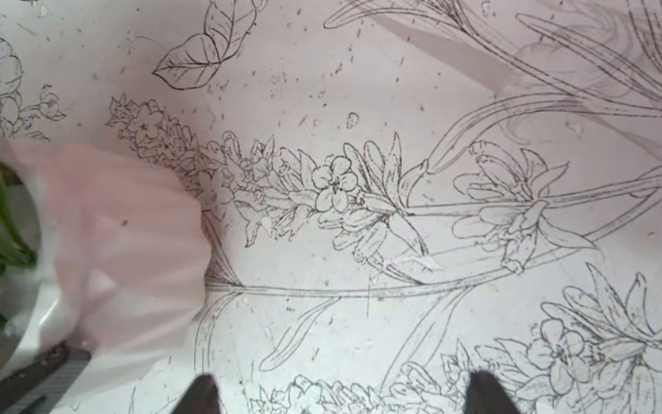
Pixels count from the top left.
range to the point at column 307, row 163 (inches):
9.3
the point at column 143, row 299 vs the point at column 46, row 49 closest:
point at column 143, row 299
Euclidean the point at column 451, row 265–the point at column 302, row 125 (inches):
3.3
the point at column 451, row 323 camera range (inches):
8.4
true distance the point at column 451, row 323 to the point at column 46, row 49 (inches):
10.2
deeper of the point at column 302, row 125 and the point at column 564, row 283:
point at column 302, row 125
